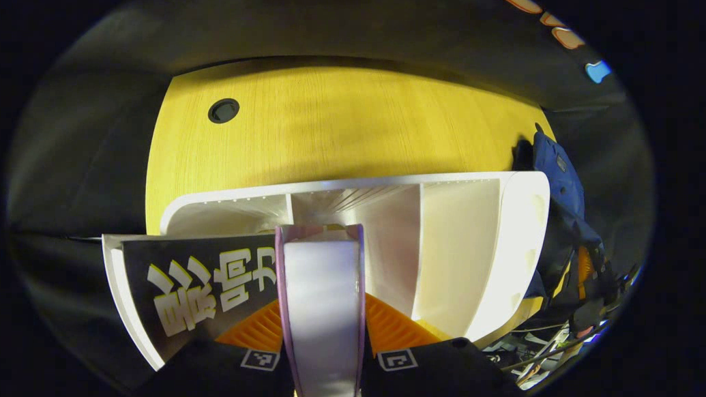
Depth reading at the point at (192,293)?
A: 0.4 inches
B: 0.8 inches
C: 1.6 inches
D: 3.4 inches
D
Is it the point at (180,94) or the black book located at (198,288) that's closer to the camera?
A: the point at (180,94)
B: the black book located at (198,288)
B
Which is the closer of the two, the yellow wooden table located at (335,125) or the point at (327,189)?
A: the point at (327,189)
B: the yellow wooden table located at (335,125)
A
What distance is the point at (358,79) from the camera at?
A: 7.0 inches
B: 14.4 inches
B
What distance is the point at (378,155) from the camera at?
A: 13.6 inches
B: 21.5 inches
A
